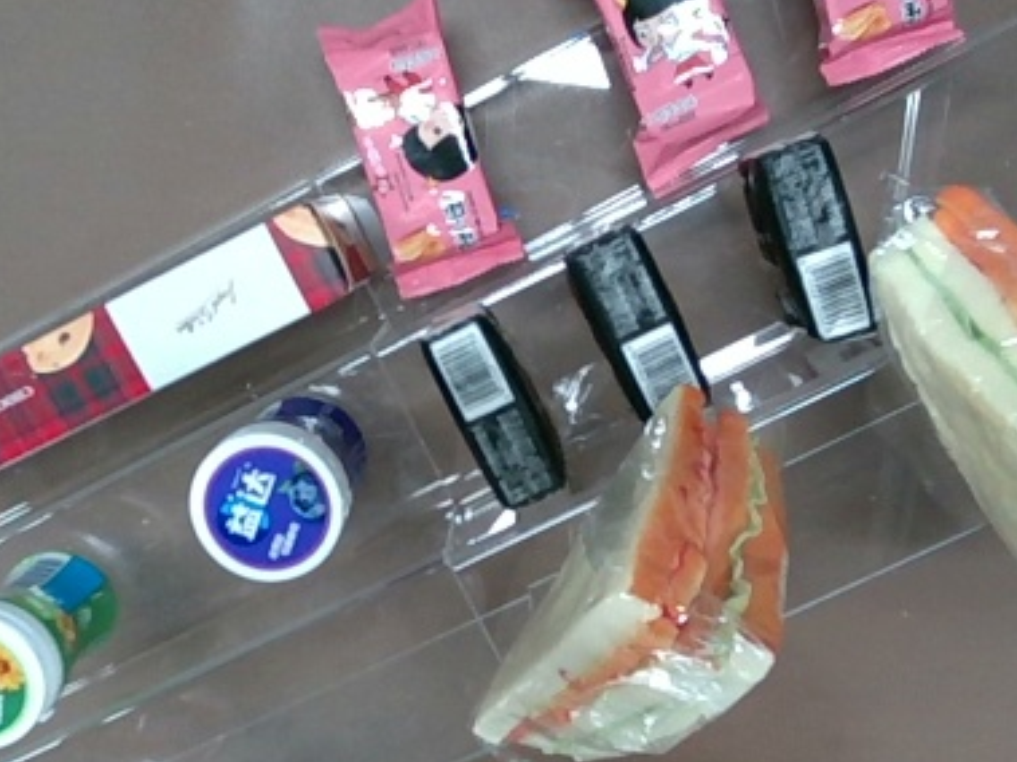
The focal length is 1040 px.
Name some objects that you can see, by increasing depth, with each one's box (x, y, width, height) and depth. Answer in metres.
- wrapped sandwich: [475, 386, 311, 376], 0.280 m
- small black packet: [743, 137, 132, 204], 0.362 m
- small black packet: [566, 228, 142, 193], 0.372 m
- blue labeled white bottle: [191, 397, 177, 185], 0.377 m
- small black packet: [421, 314, 145, 193], 0.384 m

